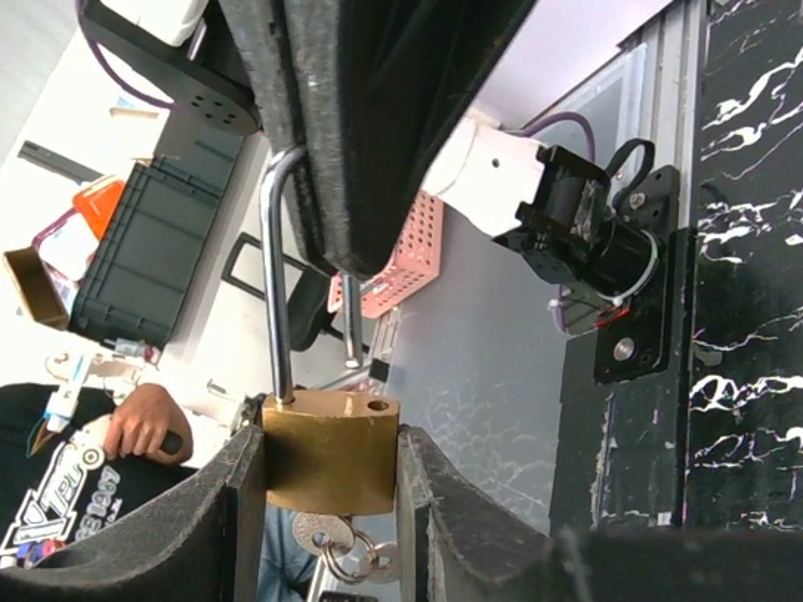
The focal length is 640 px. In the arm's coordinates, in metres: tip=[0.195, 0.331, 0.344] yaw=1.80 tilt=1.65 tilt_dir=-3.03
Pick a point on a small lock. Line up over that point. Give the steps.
Small lock: pixel (331, 432)
Where the gripper would land: (332, 437)
Offset right in the picture ~ 0.008 m
Offset up in the picture ~ -0.007 m
Picture right, in the arm's axes = (cos(yaw), sin(yaw)) = (cos(1.80), sin(1.80)) = (-0.227, 0.974)
Picture up, in the arm's axes = (-sin(yaw), cos(yaw)) = (-0.974, -0.227)
Move = offset right * picture right + offset up * picture up = 0.008 * (-0.227, 0.974) + (-0.007) * (-0.974, -0.227) = (0.005, 0.009) m
Target = tip + move = (0.195, 0.331) + (0.005, 0.009) = (0.200, 0.340) m
Distance to move = sqrt(0.005**2 + 0.009**2) = 0.010 m
Lined up before moving (within 0.02 m)? 0.010 < 0.02, so yes
